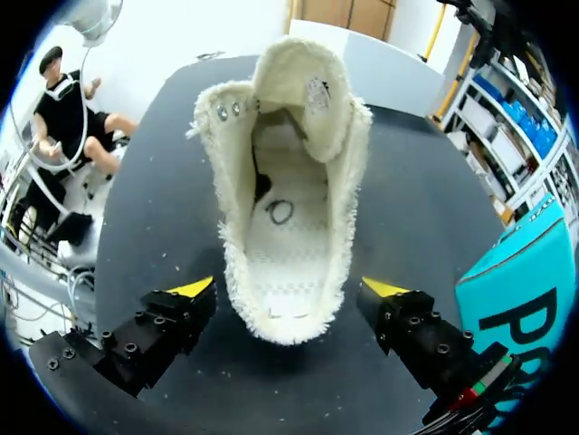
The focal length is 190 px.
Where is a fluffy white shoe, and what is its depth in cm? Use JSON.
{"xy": [294, 253], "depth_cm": 14.0}
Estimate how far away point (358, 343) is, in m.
0.12
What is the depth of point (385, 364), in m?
0.10
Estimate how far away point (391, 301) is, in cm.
7.0
